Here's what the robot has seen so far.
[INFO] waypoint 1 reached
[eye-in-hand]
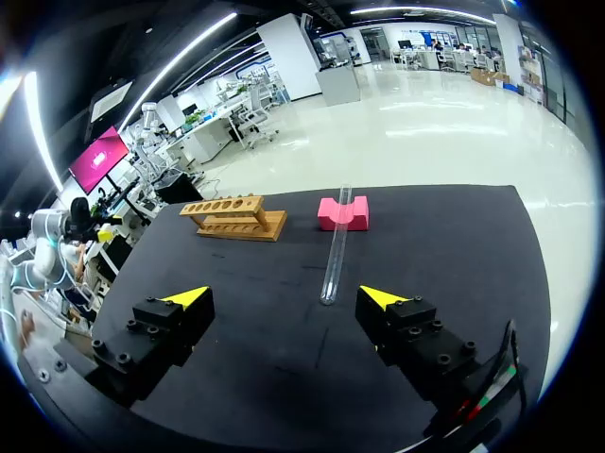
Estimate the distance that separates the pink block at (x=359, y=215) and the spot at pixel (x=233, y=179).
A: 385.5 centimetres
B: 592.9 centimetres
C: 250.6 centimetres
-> C
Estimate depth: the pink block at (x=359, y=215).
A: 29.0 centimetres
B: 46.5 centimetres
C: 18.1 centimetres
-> A
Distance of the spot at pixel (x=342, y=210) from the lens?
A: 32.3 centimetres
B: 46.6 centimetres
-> A
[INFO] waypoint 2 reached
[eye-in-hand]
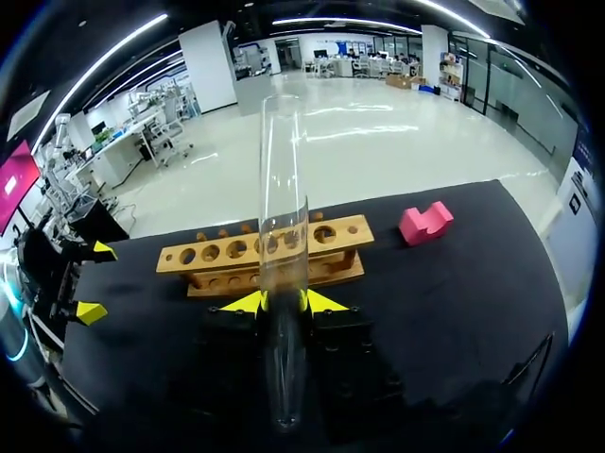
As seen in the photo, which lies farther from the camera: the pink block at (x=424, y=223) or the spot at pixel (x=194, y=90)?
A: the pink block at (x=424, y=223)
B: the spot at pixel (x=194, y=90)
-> B
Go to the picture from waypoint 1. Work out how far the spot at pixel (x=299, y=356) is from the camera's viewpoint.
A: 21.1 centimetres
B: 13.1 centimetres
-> A
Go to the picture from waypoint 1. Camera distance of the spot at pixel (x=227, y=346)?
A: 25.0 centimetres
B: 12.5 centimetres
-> A
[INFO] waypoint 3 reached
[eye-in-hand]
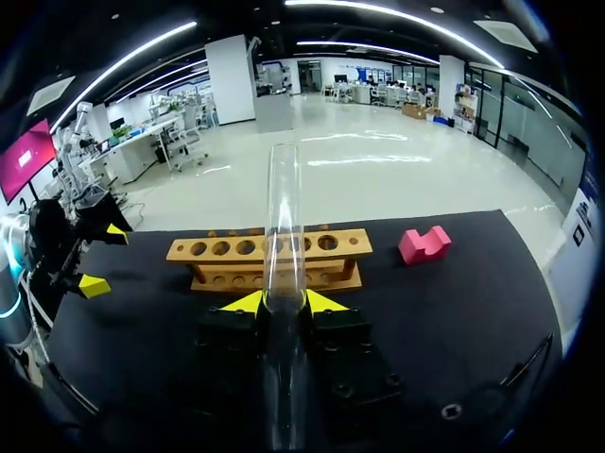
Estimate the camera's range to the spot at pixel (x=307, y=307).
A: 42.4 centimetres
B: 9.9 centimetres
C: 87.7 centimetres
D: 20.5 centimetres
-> B
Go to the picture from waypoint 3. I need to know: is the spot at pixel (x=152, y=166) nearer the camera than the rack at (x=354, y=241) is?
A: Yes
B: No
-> B
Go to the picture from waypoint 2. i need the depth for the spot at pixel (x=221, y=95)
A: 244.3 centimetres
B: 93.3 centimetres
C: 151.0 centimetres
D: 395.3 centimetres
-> D
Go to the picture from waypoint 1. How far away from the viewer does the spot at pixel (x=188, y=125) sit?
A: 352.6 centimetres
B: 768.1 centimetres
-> A
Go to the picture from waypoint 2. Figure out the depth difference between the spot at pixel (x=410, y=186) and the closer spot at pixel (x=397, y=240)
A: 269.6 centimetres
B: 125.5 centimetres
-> B
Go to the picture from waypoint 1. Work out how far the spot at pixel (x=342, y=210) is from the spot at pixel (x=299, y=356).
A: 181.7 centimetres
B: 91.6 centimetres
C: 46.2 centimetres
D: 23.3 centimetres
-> D
